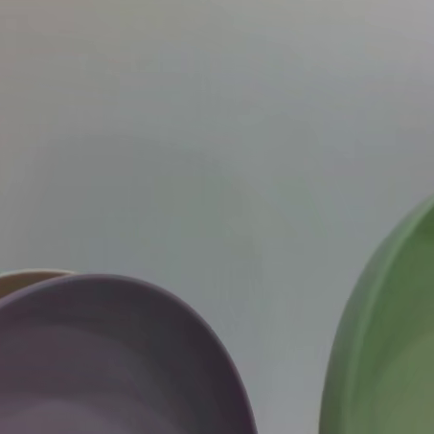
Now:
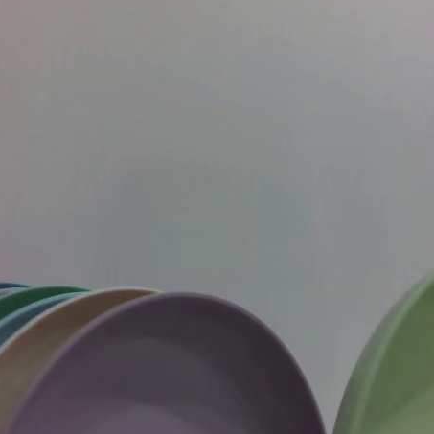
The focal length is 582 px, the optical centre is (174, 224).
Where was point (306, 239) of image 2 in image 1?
[241, 216]
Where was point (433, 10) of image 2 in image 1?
out of view
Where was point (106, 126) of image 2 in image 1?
[26, 95]
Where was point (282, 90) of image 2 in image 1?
[216, 60]
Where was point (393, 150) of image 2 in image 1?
[329, 125]
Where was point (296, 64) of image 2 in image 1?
[231, 33]
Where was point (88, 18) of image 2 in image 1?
out of view
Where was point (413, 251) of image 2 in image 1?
[348, 227]
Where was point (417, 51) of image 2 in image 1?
[353, 22]
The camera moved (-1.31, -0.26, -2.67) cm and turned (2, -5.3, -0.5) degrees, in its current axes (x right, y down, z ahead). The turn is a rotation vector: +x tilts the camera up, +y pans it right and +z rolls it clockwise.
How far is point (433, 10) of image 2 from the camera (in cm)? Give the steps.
Match in image 1: out of view, so can't triangulate
Estimated depth: about 59.6 cm
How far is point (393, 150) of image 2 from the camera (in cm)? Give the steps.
Match in image 1: (329, 125)
Lens distortion: small
With the camera's turn undone = (329, 125) rotated by (-2, 5.3, 0.5) degrees = (388, 145)
Parallax in x = 388 - 393 = -5 px, too small to triangulate
Estimated depth: about 56.6 cm
